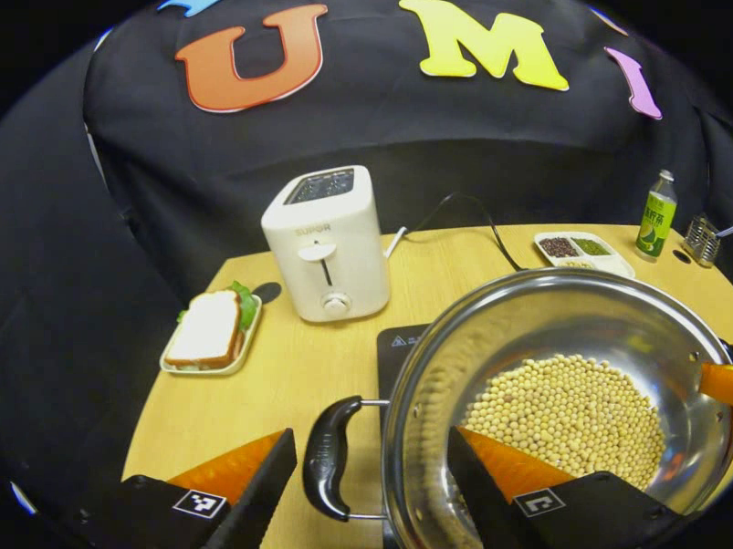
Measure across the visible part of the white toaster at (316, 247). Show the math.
Physical size ≈ 11.4 cm
Endpoints: (274, 256), (379, 236)
Size in pixels = √((379 − 274)² + (256 − 236)²) = 107 px
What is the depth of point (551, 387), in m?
0.194
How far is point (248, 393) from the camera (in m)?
0.299
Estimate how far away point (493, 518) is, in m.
0.072
